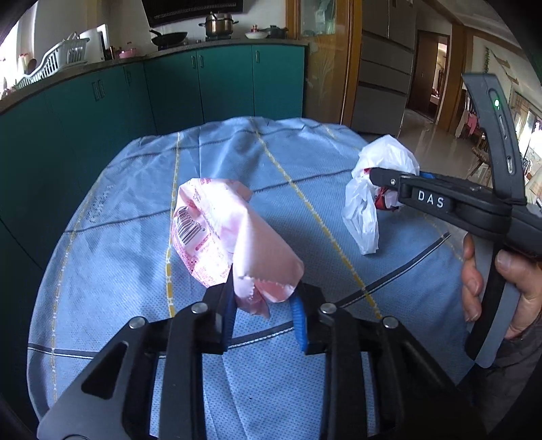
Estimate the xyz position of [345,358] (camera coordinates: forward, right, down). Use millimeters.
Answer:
(50, 26, 44)

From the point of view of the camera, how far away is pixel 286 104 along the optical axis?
1533 mm

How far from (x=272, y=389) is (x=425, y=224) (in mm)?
251

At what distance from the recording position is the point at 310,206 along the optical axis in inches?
8.99

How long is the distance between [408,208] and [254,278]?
243mm

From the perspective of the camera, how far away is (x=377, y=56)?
111.1 cm

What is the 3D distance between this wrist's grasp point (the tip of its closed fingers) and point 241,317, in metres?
0.04

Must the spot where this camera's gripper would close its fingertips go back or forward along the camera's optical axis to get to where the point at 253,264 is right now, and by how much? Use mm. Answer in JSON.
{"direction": "back", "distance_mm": 35}

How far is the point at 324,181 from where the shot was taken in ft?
0.87

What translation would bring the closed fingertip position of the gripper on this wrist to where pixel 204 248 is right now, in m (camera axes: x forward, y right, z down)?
(0.007, -0.039, -0.014)

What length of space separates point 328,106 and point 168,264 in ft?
4.52

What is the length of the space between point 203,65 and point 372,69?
1332mm

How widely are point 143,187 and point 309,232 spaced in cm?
23.4

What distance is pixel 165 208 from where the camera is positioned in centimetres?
23.0

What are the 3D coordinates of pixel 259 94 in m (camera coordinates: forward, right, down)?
(1.443, -0.024, -0.975)

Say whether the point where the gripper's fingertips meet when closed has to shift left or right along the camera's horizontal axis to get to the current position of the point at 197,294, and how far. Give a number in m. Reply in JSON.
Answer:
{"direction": "left", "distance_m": 0.052}

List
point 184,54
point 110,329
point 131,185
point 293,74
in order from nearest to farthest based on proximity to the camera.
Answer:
point 110,329, point 131,185, point 184,54, point 293,74

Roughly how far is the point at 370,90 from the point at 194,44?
1.43 meters

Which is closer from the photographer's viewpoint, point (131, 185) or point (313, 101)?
point (131, 185)

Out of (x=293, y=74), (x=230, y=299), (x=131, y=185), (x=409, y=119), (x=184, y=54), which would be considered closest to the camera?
(x=230, y=299)

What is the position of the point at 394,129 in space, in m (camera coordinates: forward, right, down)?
(1.641, 1.322, -0.889)

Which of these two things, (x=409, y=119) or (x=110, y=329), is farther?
(x=409, y=119)

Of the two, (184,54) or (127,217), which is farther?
(184,54)

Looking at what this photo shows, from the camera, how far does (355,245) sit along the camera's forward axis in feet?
0.62

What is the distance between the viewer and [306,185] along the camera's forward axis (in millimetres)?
258

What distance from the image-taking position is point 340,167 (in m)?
0.29

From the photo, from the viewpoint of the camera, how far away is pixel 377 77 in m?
1.25
